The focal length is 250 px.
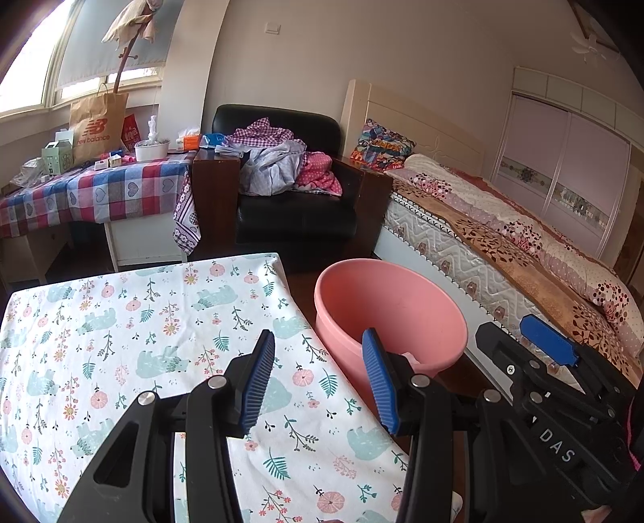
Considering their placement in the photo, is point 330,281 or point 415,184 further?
point 415,184

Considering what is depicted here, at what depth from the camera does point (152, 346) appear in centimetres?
23.0

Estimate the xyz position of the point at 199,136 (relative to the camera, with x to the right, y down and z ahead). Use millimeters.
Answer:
(-627, -710, 1028)

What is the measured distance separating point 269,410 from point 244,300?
0.162m

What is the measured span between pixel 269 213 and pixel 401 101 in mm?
1415

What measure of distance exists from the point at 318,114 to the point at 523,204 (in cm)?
259.7

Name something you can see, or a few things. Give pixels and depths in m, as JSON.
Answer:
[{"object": "bin", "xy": [387, 306], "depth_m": 0.441}, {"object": "flowery tablecloth", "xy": [121, 342], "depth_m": 0.217}]

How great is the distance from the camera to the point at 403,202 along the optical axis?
1.132m

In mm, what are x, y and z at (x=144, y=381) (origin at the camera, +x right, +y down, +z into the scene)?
(-184, 113, 192)

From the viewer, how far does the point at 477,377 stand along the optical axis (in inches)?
33.79

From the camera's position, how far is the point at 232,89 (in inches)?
44.94

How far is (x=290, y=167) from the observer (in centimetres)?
105.5

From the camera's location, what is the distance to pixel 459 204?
1.072 meters

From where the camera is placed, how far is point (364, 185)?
3.578 feet

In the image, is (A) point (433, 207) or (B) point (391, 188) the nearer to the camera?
(A) point (433, 207)

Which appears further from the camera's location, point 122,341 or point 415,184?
point 415,184

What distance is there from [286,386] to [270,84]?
1661mm

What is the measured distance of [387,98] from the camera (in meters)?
1.419
